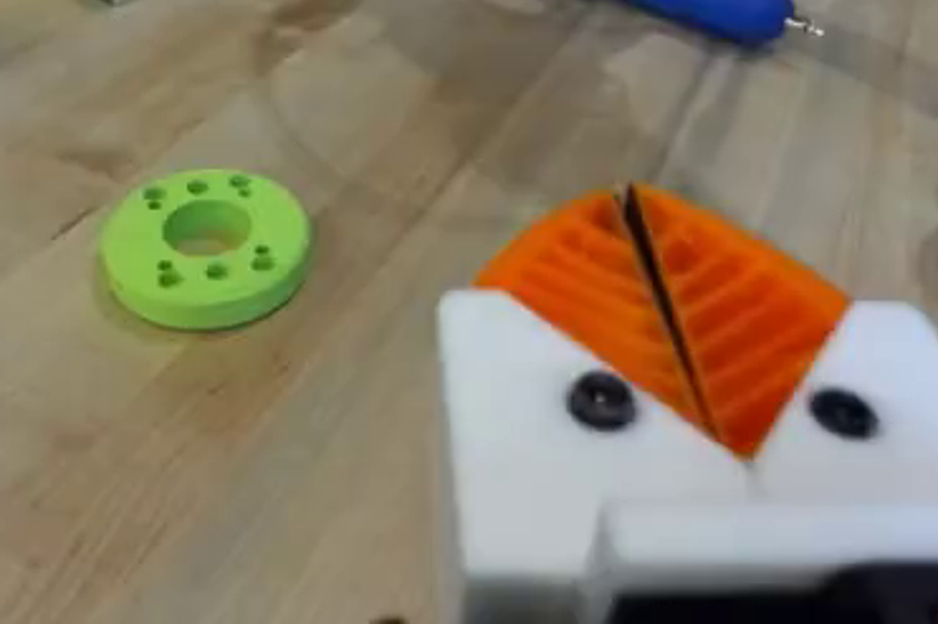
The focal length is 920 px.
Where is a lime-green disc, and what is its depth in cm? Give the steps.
Location: (203, 236)
Edges: (99, 250), (307, 250)
Apparent span = 307 − 99 = 208 px
Physical span ≈ 8.6 cm
Distance from the camera = focal length × physical span ÷ apparent span = 920 × 8.6 ÷ 208 = 38.0 cm
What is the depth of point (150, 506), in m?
0.313
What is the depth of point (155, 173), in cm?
45.6
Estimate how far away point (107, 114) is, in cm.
49.3
